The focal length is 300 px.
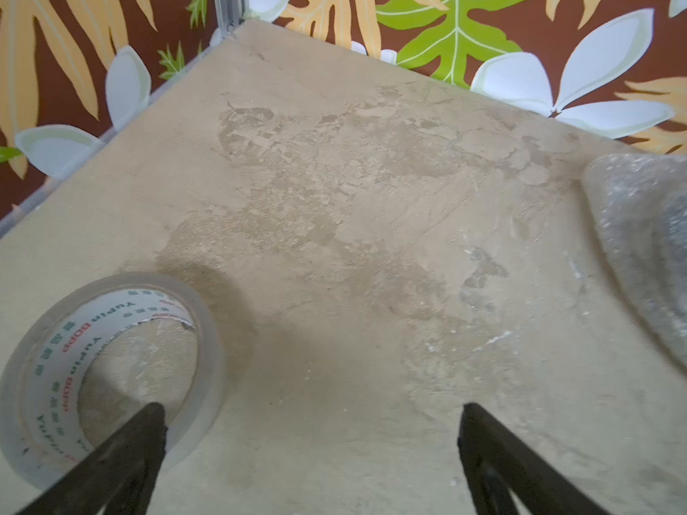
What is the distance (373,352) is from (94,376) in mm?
173

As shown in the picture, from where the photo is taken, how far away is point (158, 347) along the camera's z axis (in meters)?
0.180

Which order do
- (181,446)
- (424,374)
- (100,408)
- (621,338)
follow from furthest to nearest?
1. (621,338)
2. (424,374)
3. (100,408)
4. (181,446)

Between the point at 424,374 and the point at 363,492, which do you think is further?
the point at 424,374

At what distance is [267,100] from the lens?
1.046 feet

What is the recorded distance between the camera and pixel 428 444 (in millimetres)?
188

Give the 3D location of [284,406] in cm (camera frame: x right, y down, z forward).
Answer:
(-3.7, 8.5, 18.1)

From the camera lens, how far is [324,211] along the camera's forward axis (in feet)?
0.849

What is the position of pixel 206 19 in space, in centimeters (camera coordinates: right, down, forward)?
(-18.9, -30.6, 38.5)

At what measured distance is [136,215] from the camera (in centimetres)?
22.3

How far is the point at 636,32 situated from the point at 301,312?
451 millimetres

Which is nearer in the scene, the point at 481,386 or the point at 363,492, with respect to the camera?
the point at 363,492

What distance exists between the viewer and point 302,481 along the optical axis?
165 millimetres

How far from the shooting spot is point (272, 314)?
20.6 centimetres

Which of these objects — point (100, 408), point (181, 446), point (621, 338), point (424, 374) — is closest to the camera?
point (181, 446)

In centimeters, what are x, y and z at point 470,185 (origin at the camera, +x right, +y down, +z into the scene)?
(12.4, -6.8, 31.0)

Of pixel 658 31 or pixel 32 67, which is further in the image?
pixel 658 31

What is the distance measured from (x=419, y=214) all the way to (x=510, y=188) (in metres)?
0.110

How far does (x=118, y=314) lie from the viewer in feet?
0.542

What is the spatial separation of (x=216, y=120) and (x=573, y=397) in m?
0.366

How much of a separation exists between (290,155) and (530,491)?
272 mm

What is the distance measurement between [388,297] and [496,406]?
9.3cm

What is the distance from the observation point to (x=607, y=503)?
0.195 meters
